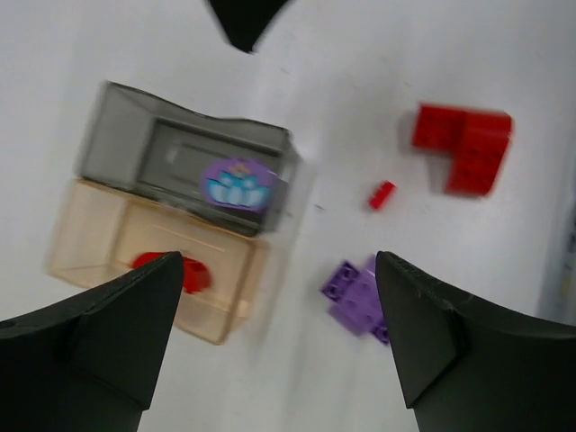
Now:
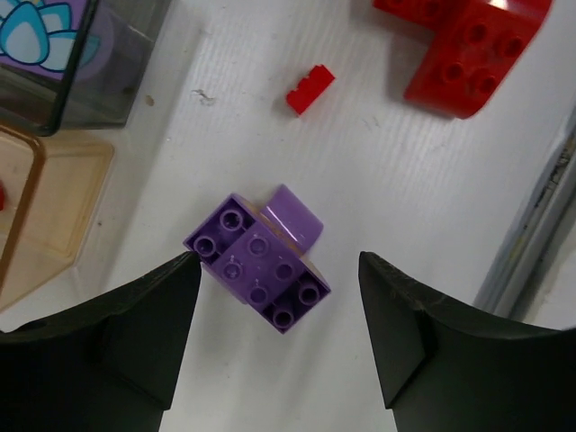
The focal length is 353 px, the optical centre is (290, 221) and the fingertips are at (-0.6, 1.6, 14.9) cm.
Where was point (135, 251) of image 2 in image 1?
[283, 306]
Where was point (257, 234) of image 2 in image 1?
[362, 280]
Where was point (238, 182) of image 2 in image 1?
[343, 254]
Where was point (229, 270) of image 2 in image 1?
[349, 305]
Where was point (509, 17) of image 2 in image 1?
[489, 138]
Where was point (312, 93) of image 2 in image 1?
[383, 196]
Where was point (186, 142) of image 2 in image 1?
[311, 235]
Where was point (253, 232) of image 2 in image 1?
[359, 279]
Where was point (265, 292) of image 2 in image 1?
[372, 317]
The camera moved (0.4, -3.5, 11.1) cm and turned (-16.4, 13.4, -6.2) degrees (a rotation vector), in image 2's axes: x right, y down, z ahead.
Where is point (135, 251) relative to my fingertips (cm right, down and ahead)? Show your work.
Same point in image 1: (283, 306)
Lens distortion: small
Without the rotation = (283, 306) rotated by (16.4, -13.4, 6.2) degrees = (196, 198)
Parallax in x = 196 - 135 = 61 px
Pixels from centre = 196 - 290 = -94 px
Depth = (focal length × move right - pixels from centre × move ahead) / parallax = (353 × 0.4 - (-94) × 11.1) / 61 = (141.2 - (-1043.4)) / 61 = 1184.6 / 61 = 19.4 cm
Right of the camera = (x - centre x) × depth / focal length = (135 - 290) × 19.4 / 353 = -8.5 cm
Down from the camera = (y - centre y) × depth / focal length = (251 - 221) × 19.4 / 353 = 1.6 cm
From the fingertips = (right, down, depth) - fingertips = (-8.5, 1.6, 19.4) - (-0.6, 1.6, 14.9) = (-7.9, 0.0, 4.5) cm
Would the fingertips close on that exact spot? no
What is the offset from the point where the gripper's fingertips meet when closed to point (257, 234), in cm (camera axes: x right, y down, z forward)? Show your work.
Same point in image 1: (362, 280)
Lens distortion: small
Without the rotation = (362, 280) rotated by (16.4, -13.4, 6.2) degrees = (277, 181)
Parallax in y = 181 - 234 = -53 px
Pixels from centre = 181 - 221 = -40 px
Depth = (focal length × move down - pixels from centre × move ahead) / parallax = (353 × (-3.5) - (-40) × 11.1) / (-53) = (-1235.5 - (-444)) / (-53) = -791.5 / (-53) = 14.9 cm
Right of the camera = (x - centre x) × depth / focal length = (257 - 290) × 14.9 / 353 = -1.4 cm
Down from the camera = (y - centre y) × depth / focal length = (234 - 221) × 14.9 / 353 = 0.5 cm
From the fingertips = (right, down, depth) - fingertips = (-1.4, 0.5, 14.9) - (-0.6, 1.6, 14.9) = (-0.8, -1.1, 0.0) cm
Would the fingertips close on that exact spot? maybe
